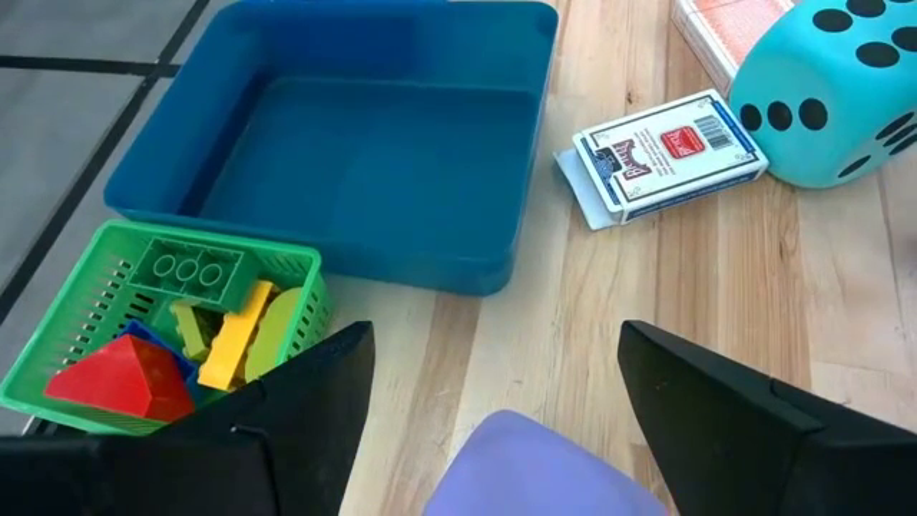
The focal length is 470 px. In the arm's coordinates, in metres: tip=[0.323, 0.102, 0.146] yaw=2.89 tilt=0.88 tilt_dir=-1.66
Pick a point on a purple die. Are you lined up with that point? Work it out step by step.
Purple die: pixel (552, 466)
Spot straight below the gripper: (540, 443)
Error right in the image: about 0.007 m
Error up in the image: about -0.019 m
Image right, in the arm's axes = (cos(yaw), sin(yaw)) = (cos(2.89), sin(2.89)) = (-0.969, 0.249)
Image up, in the arm's axes = (-sin(yaw), cos(yaw)) = (-0.249, -0.969)
Move = error right * image right + error up * image up = 0.007 * (-0.969, 0.249) + (-0.019) * (-0.249, -0.969) = (-0.002, 0.020) m
Goal = tip + move = (0.323, 0.102) + (-0.002, 0.020) = (0.321, 0.122) m
Length of the move = sqrt((-0.002)^2 + 0.020^2) = 0.02010 m
Lined up (within 0.02 m)? 0.02010 >= 0.02, so no
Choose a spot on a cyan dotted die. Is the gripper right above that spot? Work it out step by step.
Cyan dotted die: pixel (847, 86)
Spot straight below the gripper: (540, 443)
Error right in the image: about 0.161 m
Error up in the image: about 0.141 m
Image right, in the arm's axes = (cos(yaw), sin(yaw)) = (cos(2.89), sin(2.89)) = (-0.969, 0.249)
Image up, in the arm's axes = (-sin(yaw), cos(yaw)) = (-0.249, -0.969)
Move = error right * image right + error up * image up = 0.161 * (-0.969, 0.249) + 0.141 * (-0.249, -0.969) = (-0.191, -0.097) m
Goal = tip + move = (0.323, 0.102) + (-0.191, -0.097) = (0.132, 0.005) m
Length of the move = sqrt((-0.191)^2 + (-0.097)^2) = 0.214 m
Lined up (within 0.02 m)? 0.214 >= 0.02, so no
